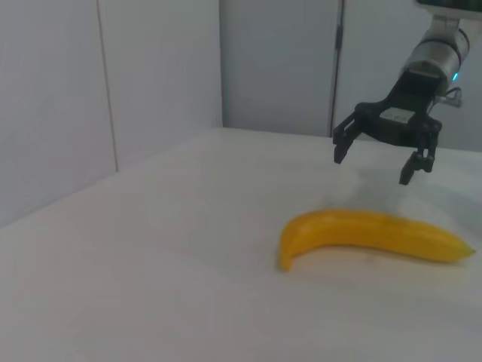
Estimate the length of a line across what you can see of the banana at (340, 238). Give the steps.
True span ≈ 16.7 cm
Opposite edges: (280, 241), (450, 233)
Apparent span = √((450 − 280)² + (241 − 233)²) = 170 px
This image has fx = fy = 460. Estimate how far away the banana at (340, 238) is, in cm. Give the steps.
Distance = focal length × true span / apparent span = 460 × 16.7 / 170 = 45.2 cm
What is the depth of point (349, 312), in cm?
37.3
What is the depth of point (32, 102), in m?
0.549
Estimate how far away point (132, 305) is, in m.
0.387
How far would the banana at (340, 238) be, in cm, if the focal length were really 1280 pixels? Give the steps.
Distance = focal length × true span / apparent span = 1280 × 16.7 / 170 = 125.7 cm
